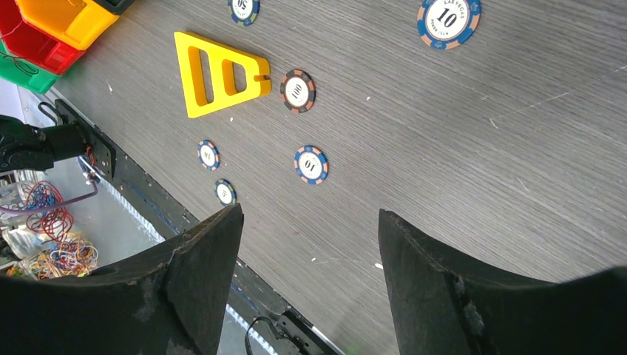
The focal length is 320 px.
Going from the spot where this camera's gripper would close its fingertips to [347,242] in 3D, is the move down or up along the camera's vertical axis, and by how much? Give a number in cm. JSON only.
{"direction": "down", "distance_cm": 4.9}

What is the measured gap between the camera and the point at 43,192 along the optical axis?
840 mm

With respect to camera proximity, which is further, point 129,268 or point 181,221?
point 181,221

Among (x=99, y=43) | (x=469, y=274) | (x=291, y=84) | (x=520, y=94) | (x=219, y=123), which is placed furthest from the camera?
(x=99, y=43)

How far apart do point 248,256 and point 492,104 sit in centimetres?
34.5

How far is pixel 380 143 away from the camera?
27.4cm

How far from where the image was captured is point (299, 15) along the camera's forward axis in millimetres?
277

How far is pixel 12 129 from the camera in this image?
0.503m

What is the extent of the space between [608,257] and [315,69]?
256mm

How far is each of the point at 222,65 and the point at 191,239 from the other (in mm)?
272

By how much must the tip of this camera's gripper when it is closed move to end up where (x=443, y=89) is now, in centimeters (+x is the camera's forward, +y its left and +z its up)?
(8.2, -9.6, 8.2)

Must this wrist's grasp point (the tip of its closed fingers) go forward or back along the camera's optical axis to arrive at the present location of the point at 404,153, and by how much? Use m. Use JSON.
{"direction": "forward", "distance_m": 0.115}

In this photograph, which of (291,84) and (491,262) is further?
(291,84)

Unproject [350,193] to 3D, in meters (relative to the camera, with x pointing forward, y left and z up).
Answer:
(0.309, -0.034, -0.014)

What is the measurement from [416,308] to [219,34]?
0.336m

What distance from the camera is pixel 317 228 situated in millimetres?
349

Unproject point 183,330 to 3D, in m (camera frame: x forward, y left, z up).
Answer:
(0.085, 0.035, -0.041)

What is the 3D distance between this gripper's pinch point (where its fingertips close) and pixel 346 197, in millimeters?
167

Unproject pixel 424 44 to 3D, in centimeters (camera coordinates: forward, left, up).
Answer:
(22.9, -7.9, 9.6)

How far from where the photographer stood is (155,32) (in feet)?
1.300

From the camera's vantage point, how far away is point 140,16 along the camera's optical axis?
1.318ft

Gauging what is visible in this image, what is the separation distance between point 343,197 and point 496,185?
5.29 inches

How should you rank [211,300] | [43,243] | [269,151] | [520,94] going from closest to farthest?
[211,300]
[520,94]
[269,151]
[43,243]

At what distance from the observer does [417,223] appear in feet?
0.917

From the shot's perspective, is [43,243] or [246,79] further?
[43,243]

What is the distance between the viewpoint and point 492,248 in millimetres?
250

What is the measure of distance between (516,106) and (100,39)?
0.551 metres
